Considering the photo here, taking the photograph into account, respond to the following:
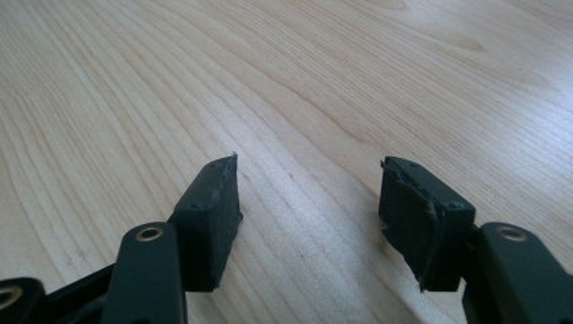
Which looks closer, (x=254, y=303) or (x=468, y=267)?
(x=468, y=267)

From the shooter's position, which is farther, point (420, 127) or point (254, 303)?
point (420, 127)

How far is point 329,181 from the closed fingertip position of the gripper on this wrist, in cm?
0.9

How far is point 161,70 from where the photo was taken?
0.485ft

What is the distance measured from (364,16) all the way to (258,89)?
0.083 m

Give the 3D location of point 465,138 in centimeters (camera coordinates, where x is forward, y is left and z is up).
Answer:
(12.6, -7.8, 1.0)

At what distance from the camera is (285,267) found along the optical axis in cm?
9.9

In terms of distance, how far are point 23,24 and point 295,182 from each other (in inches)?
7.22

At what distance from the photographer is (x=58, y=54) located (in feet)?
0.507

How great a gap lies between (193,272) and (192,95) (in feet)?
0.308

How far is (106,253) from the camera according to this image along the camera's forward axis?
0.333 feet

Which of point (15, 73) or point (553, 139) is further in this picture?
point (15, 73)

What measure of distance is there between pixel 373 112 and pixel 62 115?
14.2 centimetres

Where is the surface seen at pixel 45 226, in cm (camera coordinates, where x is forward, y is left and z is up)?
(10.6, 8.8, -2.4)

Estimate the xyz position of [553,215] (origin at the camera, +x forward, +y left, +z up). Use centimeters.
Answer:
(10.8, -9.9, -2.0)

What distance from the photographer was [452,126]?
130 mm

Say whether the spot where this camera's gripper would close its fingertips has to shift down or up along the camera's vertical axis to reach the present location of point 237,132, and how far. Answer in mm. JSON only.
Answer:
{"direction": "up", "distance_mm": 19}

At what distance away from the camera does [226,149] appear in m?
0.124

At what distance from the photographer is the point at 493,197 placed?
0.112 m

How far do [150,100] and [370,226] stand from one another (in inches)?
4.42

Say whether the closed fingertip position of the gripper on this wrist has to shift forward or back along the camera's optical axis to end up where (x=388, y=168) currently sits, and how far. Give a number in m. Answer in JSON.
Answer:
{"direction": "back", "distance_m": 0.025}

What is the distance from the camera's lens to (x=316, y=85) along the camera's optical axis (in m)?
0.142

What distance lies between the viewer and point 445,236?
0.214ft

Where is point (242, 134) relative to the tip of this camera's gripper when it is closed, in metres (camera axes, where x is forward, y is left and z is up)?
(0.015, 0.028, 0.018)

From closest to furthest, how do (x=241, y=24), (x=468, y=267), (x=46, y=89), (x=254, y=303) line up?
1. (x=468, y=267)
2. (x=254, y=303)
3. (x=46, y=89)
4. (x=241, y=24)

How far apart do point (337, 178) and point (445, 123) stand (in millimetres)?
58

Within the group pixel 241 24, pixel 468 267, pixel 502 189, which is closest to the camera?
pixel 468 267
